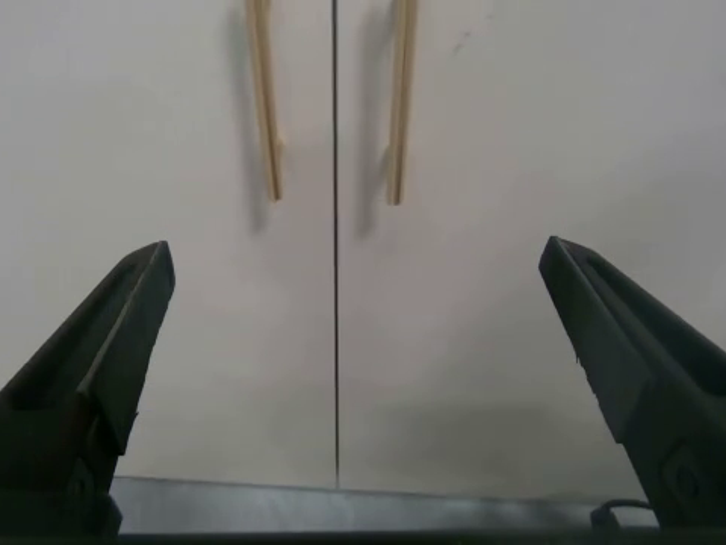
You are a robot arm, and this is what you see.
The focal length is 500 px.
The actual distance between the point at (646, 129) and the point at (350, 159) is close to 18.9cm.
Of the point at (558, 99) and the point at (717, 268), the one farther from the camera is the point at (717, 268).
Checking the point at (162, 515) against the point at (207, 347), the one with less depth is the point at (207, 347).
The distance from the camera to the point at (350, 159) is 33.1cm.
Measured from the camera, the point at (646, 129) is 32.4cm away.
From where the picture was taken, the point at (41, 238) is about 36.5cm away.
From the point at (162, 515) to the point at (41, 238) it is 55.2cm.
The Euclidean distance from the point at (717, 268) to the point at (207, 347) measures 43.6cm.
